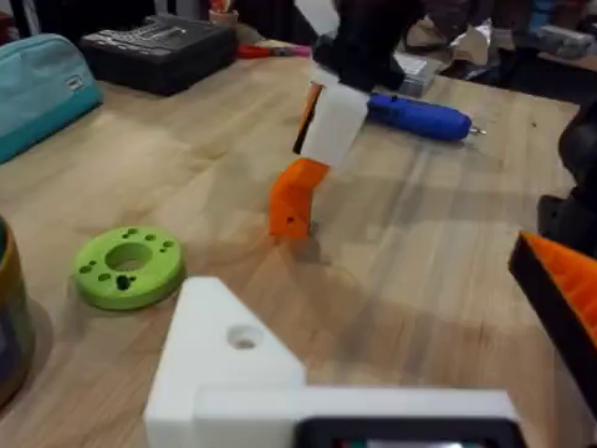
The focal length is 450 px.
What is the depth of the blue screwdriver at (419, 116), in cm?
62.7
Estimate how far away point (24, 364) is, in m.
0.29
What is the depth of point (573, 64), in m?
1.61
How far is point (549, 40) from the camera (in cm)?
161.4
